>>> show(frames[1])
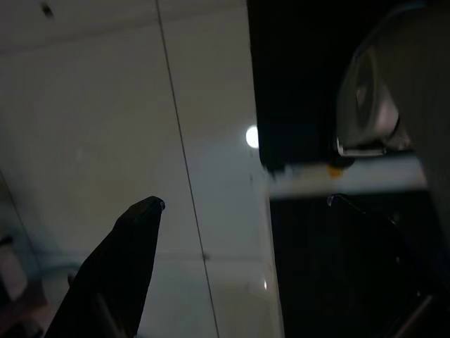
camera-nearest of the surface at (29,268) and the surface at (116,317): the surface at (116,317)
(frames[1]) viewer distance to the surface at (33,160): 809 mm
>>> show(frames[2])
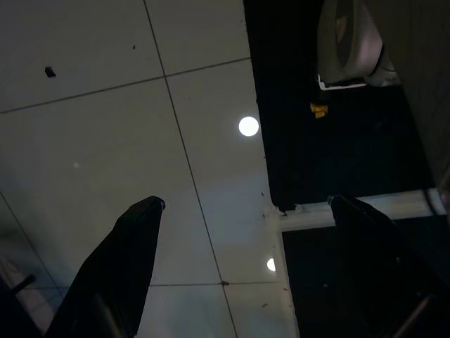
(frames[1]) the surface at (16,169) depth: 817 mm
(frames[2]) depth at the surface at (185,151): 669 mm
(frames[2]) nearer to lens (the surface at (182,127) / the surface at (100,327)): the surface at (100,327)
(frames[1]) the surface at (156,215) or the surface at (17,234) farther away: the surface at (17,234)
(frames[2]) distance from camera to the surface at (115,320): 69 mm
